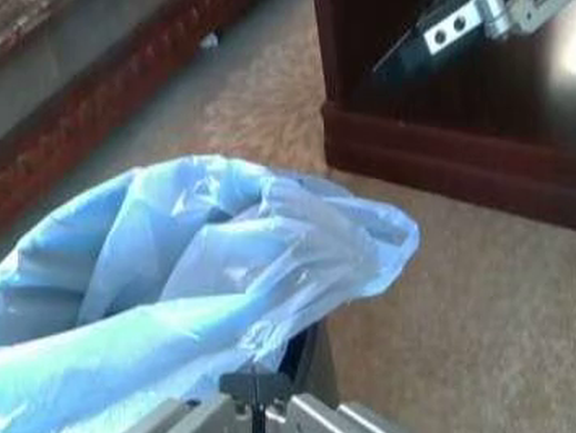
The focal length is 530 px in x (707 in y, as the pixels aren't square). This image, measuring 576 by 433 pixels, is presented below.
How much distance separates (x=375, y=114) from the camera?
2.366 ft

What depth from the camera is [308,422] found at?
156mm

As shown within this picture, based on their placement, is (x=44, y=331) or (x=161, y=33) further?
(x=161, y=33)

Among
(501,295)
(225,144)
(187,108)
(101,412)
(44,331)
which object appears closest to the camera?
(101,412)

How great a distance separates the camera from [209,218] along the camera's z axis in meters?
0.34

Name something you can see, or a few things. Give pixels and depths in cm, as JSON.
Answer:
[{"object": "bag", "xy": [139, 318], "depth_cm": 25.8}]

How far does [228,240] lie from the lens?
0.29 m

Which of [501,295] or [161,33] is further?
[161,33]

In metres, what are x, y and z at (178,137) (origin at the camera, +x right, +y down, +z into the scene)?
(-0.203, -0.109, 0.957)

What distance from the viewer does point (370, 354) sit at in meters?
0.57

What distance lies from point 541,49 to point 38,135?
0.66 metres

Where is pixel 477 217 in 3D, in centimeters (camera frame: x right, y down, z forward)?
(22.7, 0.0, 67.2)

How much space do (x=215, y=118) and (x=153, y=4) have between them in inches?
7.33

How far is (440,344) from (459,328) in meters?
0.03

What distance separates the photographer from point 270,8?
123.5cm

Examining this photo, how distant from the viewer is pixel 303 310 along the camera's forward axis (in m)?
0.27

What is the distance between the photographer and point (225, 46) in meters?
1.16

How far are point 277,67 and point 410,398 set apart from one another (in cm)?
63.2
